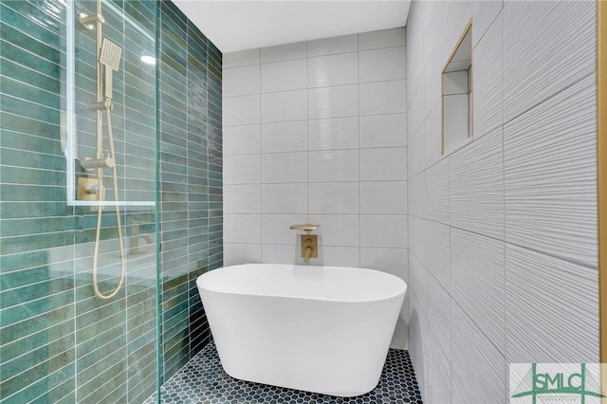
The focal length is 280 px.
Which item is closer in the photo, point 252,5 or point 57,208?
point 57,208

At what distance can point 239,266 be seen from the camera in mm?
2301

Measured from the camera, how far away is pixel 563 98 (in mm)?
453

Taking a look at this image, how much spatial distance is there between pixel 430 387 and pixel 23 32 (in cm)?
236

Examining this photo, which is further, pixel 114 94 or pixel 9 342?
pixel 114 94

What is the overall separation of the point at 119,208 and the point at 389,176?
1.82 m

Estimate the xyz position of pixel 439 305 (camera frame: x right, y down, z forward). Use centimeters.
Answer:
(61, 46, 125)

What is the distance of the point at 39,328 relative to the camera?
1.10m

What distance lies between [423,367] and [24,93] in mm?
2295

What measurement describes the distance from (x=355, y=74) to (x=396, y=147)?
697 mm

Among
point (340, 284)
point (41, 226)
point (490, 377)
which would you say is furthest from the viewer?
point (340, 284)

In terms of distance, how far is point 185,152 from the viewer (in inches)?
81.1

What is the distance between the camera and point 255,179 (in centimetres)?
249

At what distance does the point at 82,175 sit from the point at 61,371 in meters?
0.82

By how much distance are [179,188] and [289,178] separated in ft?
2.88

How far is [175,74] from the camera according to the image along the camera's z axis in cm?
198

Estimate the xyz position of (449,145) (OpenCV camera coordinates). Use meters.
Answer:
(0.60, -0.23, 1.15)

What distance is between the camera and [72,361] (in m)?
1.20

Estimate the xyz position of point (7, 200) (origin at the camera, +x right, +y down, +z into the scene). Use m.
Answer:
(-1.07, -0.01, 1.01)

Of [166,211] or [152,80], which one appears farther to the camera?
[166,211]

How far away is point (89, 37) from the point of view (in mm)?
1223

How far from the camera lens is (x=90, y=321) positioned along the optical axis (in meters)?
1.27

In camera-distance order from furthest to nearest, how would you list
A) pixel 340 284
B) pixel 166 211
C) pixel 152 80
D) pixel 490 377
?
pixel 340 284
pixel 166 211
pixel 152 80
pixel 490 377
